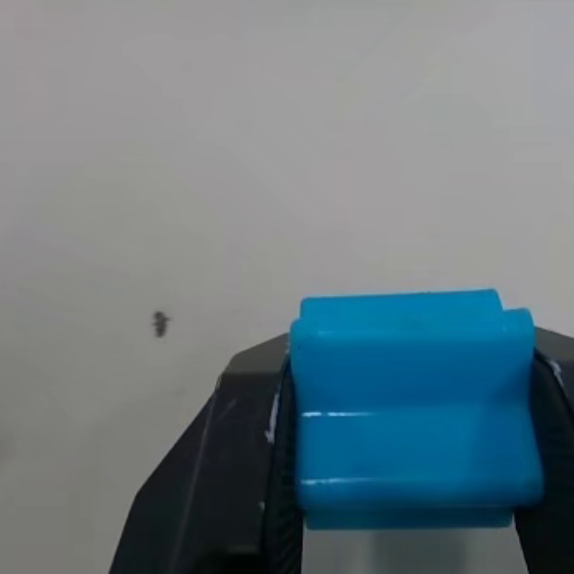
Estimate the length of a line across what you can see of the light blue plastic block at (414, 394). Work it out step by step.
Real span: about 2.8 cm
Opposite edges: (410, 295), (421, 526)
Apparent span = sqrt((421 - 410)^2 + (526 - 295)^2) = 231 px
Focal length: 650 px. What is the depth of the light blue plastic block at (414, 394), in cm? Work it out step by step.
Depth = focal length * real span / apparent span = 650 * 2.8 / 231 = 7.9 cm
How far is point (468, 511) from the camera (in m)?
0.074
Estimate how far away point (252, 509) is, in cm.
6.1
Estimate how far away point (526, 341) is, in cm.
7.8
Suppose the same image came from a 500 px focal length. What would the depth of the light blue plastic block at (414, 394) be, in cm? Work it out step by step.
Depth = focal length * real span / apparent span = 500 * 2.8 / 231 = 6.1 cm
